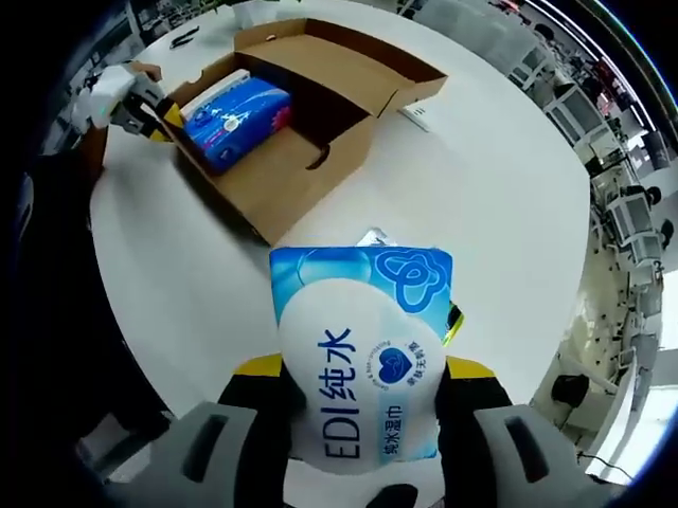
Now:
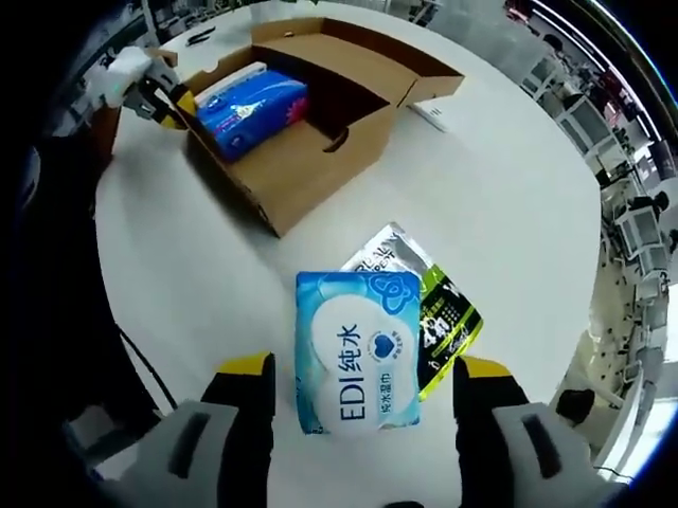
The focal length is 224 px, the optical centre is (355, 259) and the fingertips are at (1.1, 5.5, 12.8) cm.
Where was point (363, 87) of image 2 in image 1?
[345, 98]
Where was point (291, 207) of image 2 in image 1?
[278, 219]
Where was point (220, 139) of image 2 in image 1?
[209, 153]
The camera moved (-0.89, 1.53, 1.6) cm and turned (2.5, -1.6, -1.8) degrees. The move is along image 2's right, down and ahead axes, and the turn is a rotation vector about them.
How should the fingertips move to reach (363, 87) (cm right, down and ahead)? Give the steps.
Same point in image 1: (345, 98)
Lens distortion: too large to triangulate
Depth ≈ 17.8 cm
Right of the camera ≈ 0.9 cm
Down from the camera ≈ -17.6 cm
From the fingertips = (right, down, depth) − fingertips = (0.9, -17.6, 17.8) − (1.1, 5.5, 12.8) = (-0.2, -23.1, 5.0) cm
Between the fingers? no
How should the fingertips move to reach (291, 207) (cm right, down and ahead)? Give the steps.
Same point in image 1: (278, 219)
Lens distortion: small
With the camera's turn undone = (278, 219) rotated by (-2.5, 1.6, 1.8) degrees = (287, 227)
Parallax in y = 227 − 207 = 20 px
Pixels from centre = 227 − 259 = -32 px
Depth = (focal length × move down − pixels from centre × move ahead) / parallax = (224 × 1.53 − (-32) × 1.6) / 20 = (342.72 − (-51.2)) / 20 = 393.92 / 20 = 19.7 cm
Right of the camera ≈ -5.8 cm
Down from the camera ≈ -4.8 cm
From the fingertips = (right, down, depth) − fingertips = (-5.8, -4.8, 19.7) − (1.1, 5.5, 12.8) = (-6.9, -10.3, 6.9) cm
Between the fingers? no
